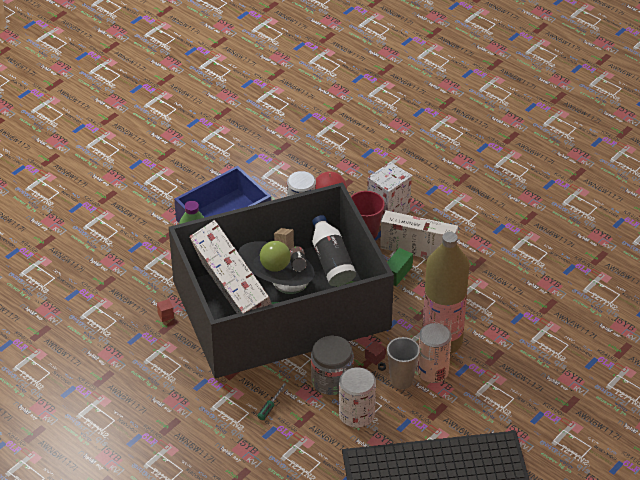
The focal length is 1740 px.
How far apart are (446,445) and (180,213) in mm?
862

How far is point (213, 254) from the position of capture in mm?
3611

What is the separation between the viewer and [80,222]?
156.80 inches

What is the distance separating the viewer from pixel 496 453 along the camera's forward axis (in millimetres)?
3495

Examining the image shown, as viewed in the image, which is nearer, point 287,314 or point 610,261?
point 287,314

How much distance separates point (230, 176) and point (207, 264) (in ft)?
1.388

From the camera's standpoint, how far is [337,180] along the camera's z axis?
3981 millimetres

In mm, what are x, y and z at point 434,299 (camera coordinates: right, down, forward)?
(236, 123, 3591)

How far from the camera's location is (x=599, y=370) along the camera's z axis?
3.670 metres

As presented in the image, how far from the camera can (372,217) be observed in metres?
3.874

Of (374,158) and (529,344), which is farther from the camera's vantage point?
(374,158)

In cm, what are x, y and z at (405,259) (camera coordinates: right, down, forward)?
(18.9, 4.3, 383.9)

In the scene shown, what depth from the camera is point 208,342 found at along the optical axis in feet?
11.867

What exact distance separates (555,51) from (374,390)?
129.3cm

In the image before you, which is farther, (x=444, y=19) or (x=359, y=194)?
(x=444, y=19)

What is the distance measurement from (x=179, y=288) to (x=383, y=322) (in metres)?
0.453

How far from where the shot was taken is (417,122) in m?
4.225
